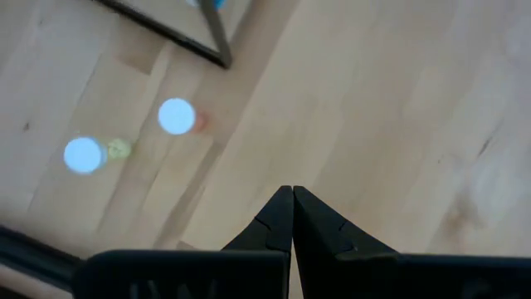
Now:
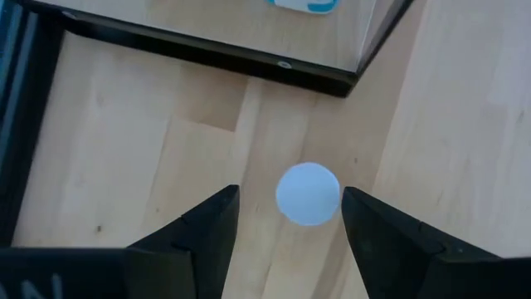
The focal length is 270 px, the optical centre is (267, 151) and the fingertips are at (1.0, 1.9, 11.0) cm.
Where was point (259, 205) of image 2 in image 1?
[156, 129]
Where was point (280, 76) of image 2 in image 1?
[186, 45]
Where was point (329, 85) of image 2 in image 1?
[216, 58]
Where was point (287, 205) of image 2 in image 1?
[166, 123]
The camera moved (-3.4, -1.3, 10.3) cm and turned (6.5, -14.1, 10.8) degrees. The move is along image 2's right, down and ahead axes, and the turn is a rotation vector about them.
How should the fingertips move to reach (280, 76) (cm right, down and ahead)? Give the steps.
Same point in image 1: (186, 45)
Lens distortion: small
With the camera's turn undone = (186, 45) rotated by (-6.5, 14.1, -10.8) degrees = (242, 93)
Parallax in x = 242 - 280 = -38 px
Pixels from centre = 242 - 267 = -25 px
Depth = (focal length * move right - pixels from centre * move ahead) / parallax = (270 * (-3.4) - (-25) * 10.3) / (-38) = (-918 - (-257.5)) / (-38) = -660.5 / (-38) = 17.4 cm
Right of the camera = (x - centre x) * depth / focal length = (280 - 267) * 17.4 / 270 = 0.8 cm
Down from the camera = (y - centre y) * depth / focal length = (76 - 151) * 17.4 / 270 = -4.8 cm
From the fingertips = (right, down, depth) - fingertips = (0.8, -4.8, 17.4) - (1.0, 1.9, 11.0) = (-0.2, -6.7, 6.4) cm
Is that point where the fingertips would close? no
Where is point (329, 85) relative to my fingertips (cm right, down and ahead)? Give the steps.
Same point in image 1: (216, 58)
Lens distortion: small
With the camera's turn undone = (216, 58) rotated by (-6.5, 14.1, -10.8) degrees = (270, 97)
Parallax in x = 270 - 329 = -59 px
Pixels from centre = 270 - 267 = 3 px
Depth = (focal length * move right - pixels from centre * move ahead) / parallax = (270 * (-3.4) - 3 * 10.3) / (-59) = (-918 - 30.9) / (-59) = -948.9 / (-59) = 16.1 cm
Right of the camera = (x - centre x) * depth / focal length = (329 - 267) * 16.1 / 270 = 3.7 cm
Down from the camera = (y - centre y) * depth / focal length = (85 - 151) * 16.1 / 270 = -3.9 cm
From the fingertips = (right, down, depth) - fingertips = (3.7, -3.9, 16.1) - (1.0, 1.9, 11.0) = (2.7, -5.8, 5.1) cm
Is that point where the fingertips would close? no
